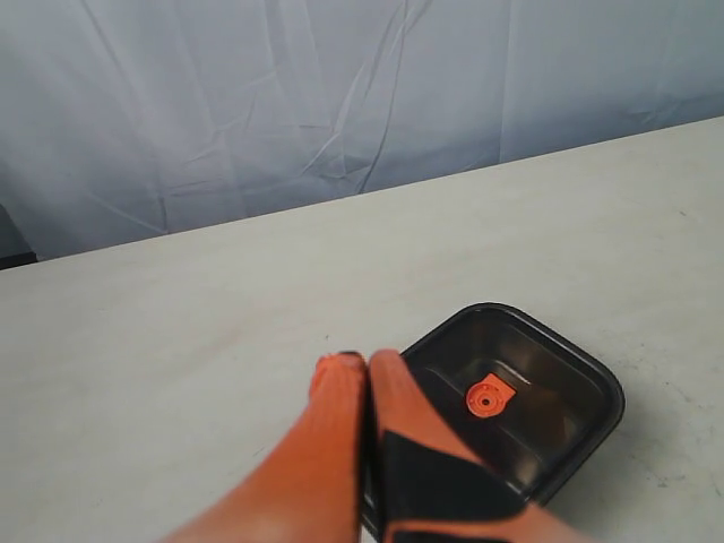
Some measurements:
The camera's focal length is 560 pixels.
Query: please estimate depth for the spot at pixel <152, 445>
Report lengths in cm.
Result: 50.3 cm.
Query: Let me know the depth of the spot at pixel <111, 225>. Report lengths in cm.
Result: 79.0 cm.
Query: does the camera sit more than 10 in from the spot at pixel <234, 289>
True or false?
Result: True.
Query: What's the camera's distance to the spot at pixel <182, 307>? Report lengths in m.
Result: 0.626 m.
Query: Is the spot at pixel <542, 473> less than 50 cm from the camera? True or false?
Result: True.
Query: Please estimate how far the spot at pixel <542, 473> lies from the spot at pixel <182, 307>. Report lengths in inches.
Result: 16.1 in.
